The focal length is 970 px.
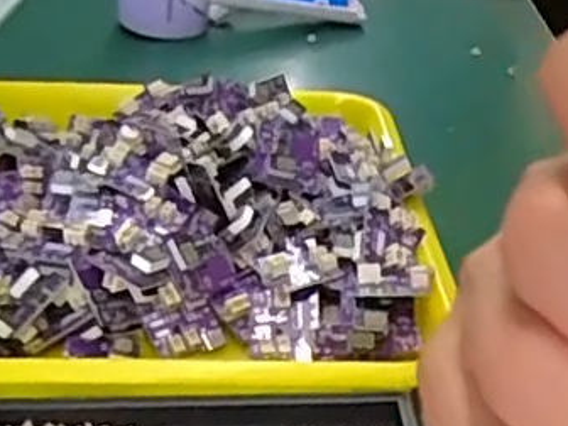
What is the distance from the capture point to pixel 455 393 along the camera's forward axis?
7.28 inches

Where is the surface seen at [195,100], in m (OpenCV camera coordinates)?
(-0.043, -0.055, 0.479)

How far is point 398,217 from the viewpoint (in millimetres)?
383

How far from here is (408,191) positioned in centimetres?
41.9

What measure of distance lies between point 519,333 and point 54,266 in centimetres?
25.3

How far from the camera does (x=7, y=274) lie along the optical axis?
0.376 metres

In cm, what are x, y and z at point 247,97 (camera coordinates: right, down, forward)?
(-1.8, -5.8, 49.2)

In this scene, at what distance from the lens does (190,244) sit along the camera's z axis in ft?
1.201

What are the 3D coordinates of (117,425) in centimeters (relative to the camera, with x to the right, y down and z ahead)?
(-5.3, 6.7, 30.8)

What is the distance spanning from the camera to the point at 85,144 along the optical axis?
47.7 cm

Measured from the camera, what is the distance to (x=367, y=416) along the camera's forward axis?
314 mm

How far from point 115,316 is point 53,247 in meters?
0.041

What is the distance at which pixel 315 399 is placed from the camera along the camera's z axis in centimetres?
31.5

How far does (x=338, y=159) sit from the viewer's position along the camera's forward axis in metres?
0.427

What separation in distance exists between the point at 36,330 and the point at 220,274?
0.072 meters

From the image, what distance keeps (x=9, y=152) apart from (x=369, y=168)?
6.64 inches
